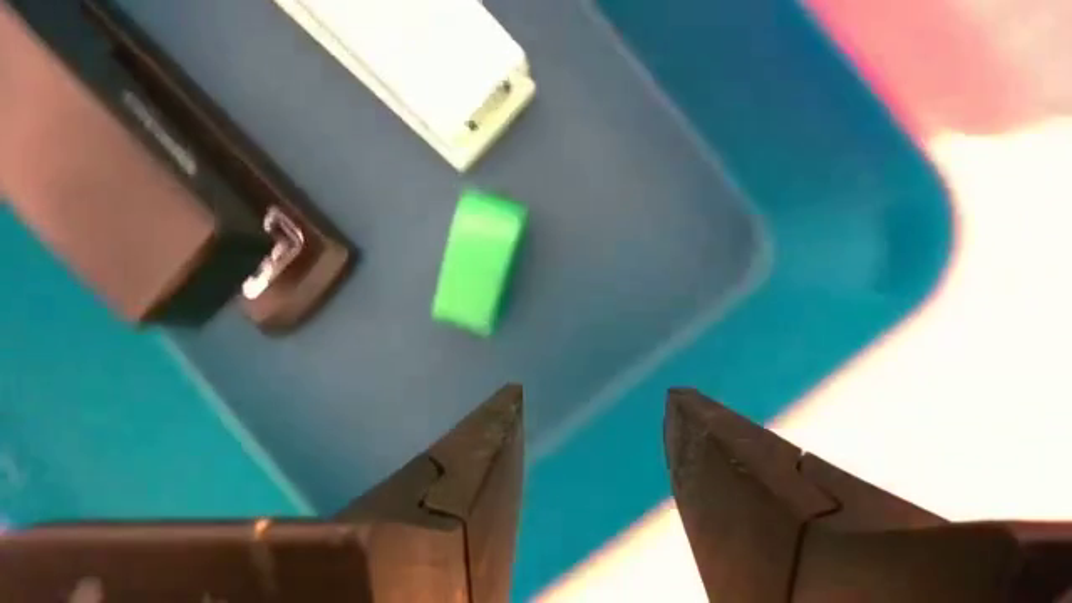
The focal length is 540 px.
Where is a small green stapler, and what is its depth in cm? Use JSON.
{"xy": [478, 262], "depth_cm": 14.7}
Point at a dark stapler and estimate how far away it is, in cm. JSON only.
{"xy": [159, 201], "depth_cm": 11.3}
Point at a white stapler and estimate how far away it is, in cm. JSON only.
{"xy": [419, 67], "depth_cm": 12.8}
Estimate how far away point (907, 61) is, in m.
0.156
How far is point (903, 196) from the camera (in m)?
0.108
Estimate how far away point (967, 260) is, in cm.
16.1
